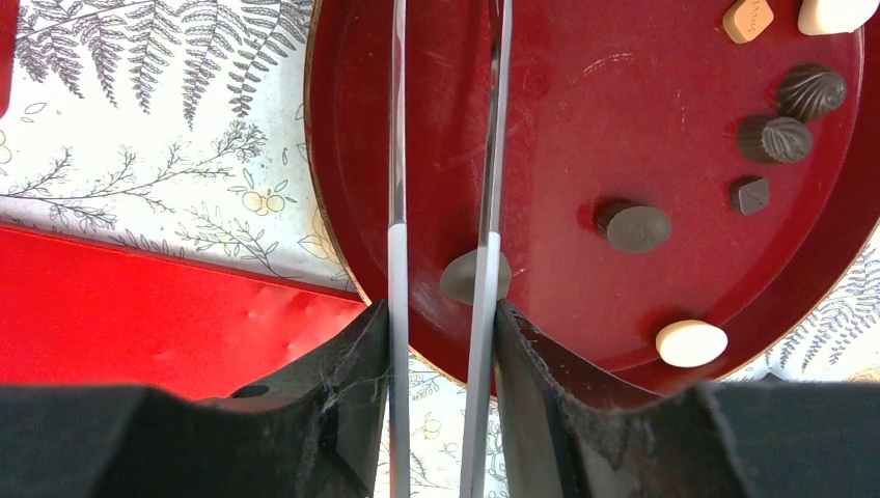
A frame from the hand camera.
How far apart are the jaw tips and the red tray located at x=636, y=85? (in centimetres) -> 15.8 cm.
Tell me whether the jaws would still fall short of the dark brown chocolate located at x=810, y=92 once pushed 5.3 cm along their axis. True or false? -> True.
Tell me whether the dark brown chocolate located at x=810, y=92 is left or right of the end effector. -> Right.
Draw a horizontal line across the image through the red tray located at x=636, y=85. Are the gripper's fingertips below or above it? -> Below.
